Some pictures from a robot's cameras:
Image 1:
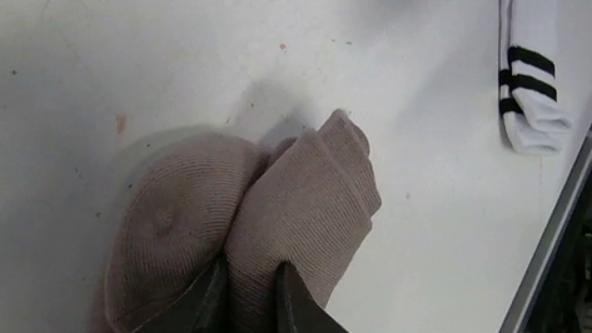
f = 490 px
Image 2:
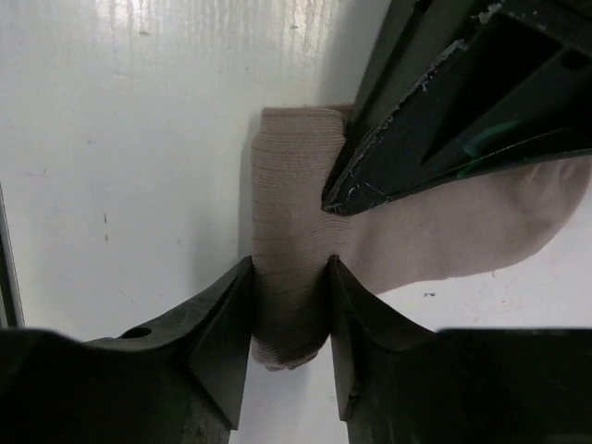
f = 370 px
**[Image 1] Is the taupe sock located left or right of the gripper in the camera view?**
left

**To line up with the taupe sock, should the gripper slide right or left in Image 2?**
right

